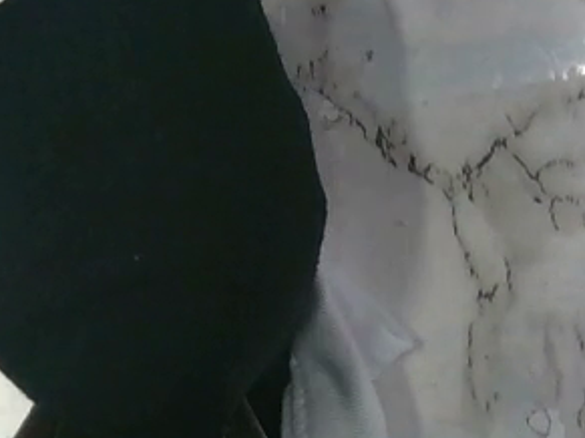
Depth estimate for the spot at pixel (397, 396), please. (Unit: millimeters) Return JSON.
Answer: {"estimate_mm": 147}
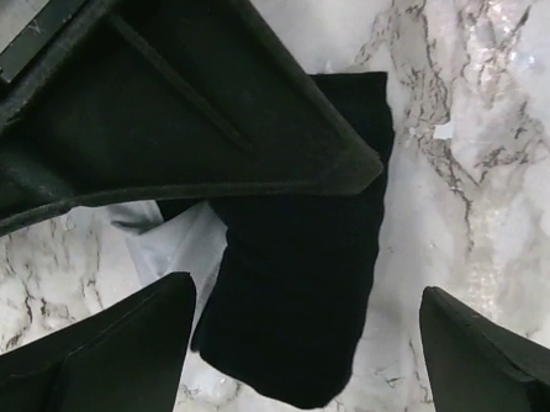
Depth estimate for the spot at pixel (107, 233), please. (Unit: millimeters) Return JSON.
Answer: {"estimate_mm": 194}
